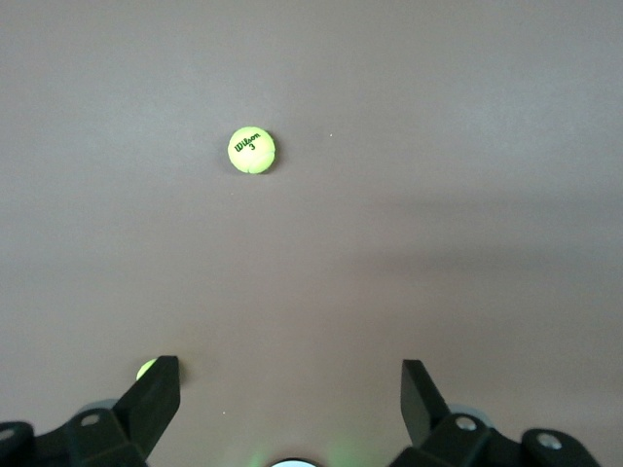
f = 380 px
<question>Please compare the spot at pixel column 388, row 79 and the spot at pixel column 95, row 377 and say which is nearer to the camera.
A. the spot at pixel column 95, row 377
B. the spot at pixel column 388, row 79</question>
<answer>B</answer>
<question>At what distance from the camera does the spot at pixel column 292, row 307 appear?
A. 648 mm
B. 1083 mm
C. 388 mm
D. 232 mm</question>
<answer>A</answer>
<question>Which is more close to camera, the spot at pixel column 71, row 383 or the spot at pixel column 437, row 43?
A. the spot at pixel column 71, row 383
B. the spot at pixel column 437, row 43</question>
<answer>B</answer>
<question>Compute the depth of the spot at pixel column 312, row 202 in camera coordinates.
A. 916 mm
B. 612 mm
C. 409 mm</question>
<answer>B</answer>
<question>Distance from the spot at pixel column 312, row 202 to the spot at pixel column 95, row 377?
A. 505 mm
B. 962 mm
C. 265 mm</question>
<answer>A</answer>
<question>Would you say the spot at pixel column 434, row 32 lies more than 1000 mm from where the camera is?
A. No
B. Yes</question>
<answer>A</answer>
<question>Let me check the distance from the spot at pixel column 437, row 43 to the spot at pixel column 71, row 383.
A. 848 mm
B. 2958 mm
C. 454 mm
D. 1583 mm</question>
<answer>A</answer>
